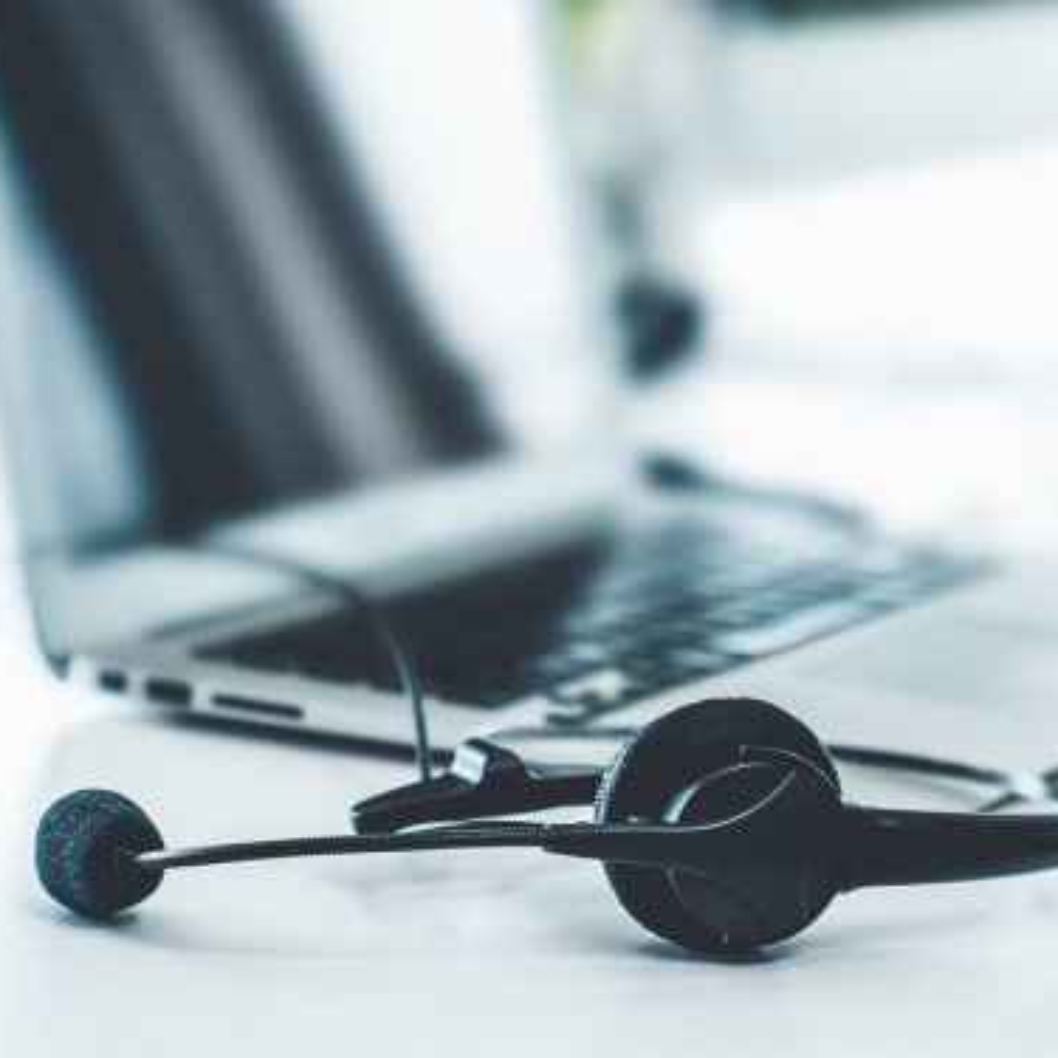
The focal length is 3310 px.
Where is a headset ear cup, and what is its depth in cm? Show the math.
Position in the image: (675, 774)
Opposite edges: (624, 907), (743, 698)
Span in pixels = sqrt((743 - 624)^2 + (907 - 698)^2) = 241 px
True span: about 5.3 cm
Distance = focal length * true span / span in pixels = 3310 * 5.3 / 241 = 72.8 cm
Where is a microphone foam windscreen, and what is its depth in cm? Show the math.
Position in the image: (97, 853)
Opposite edges: (69, 797), (122, 909)
Span in pixels = sqrt((122 - 69)^2 + (909 - 797)^2) = 124 px
True span: about 2.8 cm
Distance = focal length * true span / span in pixels = 3310 * 2.8 / 124 = 74.7 cm
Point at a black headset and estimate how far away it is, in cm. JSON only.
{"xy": [653, 830], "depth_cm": 71.1}
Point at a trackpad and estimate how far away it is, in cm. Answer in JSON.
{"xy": [1017, 686], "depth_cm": 90.4}
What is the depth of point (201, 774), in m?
0.849
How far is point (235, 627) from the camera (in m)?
0.949
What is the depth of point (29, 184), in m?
0.932
